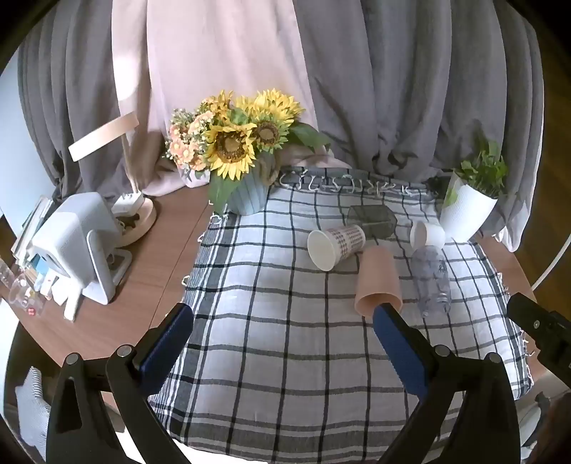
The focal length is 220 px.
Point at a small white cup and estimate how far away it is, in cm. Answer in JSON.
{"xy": [332, 245], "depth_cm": 35.0}
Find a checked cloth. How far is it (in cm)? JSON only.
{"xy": [280, 374], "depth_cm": 26.4}
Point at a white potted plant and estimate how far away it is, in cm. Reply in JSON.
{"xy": [463, 195], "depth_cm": 36.9}
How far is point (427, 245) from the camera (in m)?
0.343
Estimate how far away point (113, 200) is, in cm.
59.2
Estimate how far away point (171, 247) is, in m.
0.445
